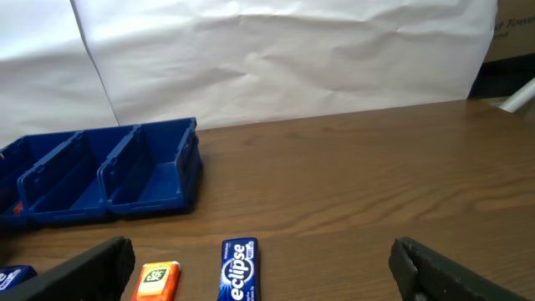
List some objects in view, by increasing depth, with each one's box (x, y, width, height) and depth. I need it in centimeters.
blue eclipse gum pack: [217, 237, 43, 64]; 25.9 cm
orange tic tac box: [131, 262, 50, 39]; 26.6 cm
blue plastic bin: [18, 125, 116, 99]; 39.9 cm
blue plastic bin: [99, 118, 102, 97]; 48.7 cm

